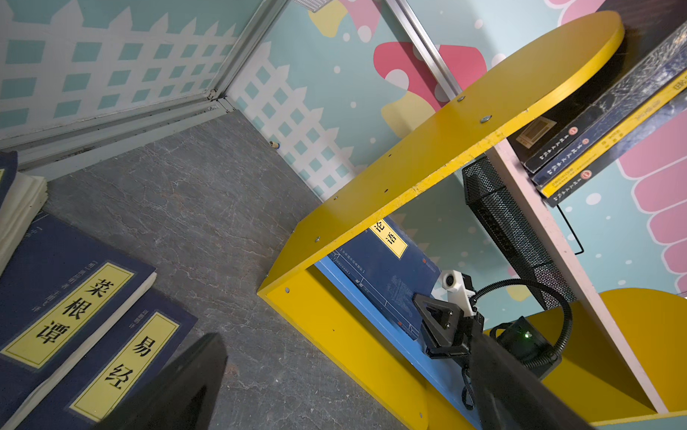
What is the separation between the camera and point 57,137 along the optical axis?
344 mm

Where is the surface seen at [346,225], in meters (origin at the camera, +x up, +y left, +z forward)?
(-0.012, -0.005, 0.345)

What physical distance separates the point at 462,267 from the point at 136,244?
80.8cm

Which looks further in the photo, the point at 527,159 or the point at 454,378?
the point at 454,378

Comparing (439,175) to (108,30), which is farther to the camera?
(108,30)

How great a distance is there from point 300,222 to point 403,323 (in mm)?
292

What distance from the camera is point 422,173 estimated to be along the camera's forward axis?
0.282 meters

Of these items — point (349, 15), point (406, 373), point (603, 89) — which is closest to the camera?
point (603, 89)

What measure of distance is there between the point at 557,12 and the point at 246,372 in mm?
807

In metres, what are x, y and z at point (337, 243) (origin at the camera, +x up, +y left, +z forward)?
(-0.035, 0.007, 0.338)

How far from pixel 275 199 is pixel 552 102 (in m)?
0.499

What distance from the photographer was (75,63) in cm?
31.1

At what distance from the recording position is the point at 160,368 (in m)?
0.278

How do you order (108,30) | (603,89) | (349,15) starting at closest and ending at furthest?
(603,89) → (108,30) → (349,15)

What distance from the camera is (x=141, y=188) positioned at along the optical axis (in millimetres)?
364

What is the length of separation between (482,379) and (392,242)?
359 millimetres

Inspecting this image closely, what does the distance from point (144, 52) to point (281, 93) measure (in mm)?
298

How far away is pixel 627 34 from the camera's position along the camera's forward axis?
0.216 metres

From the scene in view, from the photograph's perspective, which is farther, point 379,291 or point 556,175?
point 379,291

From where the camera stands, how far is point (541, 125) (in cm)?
24.6

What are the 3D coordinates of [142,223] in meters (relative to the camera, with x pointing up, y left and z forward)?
(-0.010, 0.276, 0.345)

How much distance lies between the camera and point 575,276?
11.57 inches

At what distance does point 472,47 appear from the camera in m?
0.521
